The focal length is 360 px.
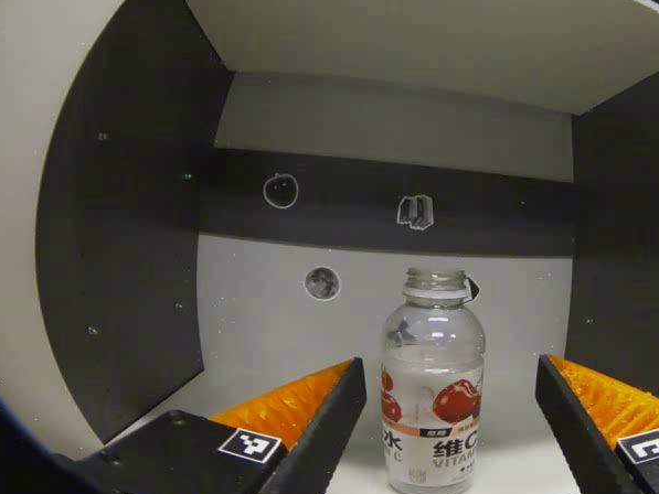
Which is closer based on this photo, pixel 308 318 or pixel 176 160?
pixel 176 160

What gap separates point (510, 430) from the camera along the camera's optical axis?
28.4 centimetres

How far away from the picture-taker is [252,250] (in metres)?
0.40

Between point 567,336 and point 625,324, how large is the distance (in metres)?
0.12

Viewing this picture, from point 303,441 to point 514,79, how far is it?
1.338 ft

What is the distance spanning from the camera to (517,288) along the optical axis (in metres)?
0.38

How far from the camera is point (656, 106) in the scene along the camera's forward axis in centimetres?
20.9

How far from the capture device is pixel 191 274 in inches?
15.44

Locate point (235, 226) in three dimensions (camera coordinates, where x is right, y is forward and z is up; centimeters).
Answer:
(-10.9, 39.9, 2.3)

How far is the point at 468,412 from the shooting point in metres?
0.17

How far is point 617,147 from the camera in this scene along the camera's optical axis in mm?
280

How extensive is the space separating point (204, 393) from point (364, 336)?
217 millimetres

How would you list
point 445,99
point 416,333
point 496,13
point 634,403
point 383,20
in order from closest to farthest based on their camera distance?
1. point 634,403
2. point 416,333
3. point 496,13
4. point 383,20
5. point 445,99

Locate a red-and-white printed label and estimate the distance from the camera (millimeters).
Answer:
[432, 399], 170 millimeters

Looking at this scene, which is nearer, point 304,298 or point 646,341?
point 646,341

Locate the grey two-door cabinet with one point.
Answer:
(511, 487)

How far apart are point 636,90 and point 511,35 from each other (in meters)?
0.17

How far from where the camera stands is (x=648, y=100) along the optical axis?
21.9 centimetres

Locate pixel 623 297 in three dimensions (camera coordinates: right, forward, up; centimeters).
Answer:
(29.0, 27.2, -7.1)
